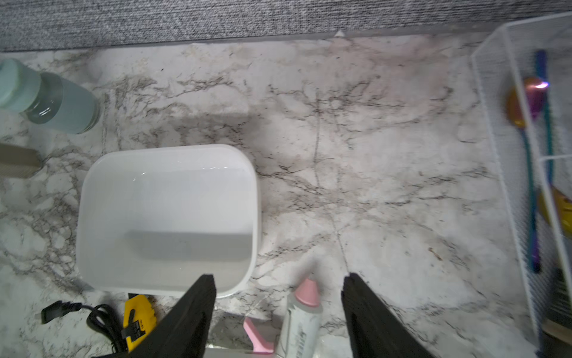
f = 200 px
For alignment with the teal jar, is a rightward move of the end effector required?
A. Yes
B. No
B.

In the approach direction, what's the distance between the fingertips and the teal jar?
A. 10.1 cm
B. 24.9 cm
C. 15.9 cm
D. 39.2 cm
B.

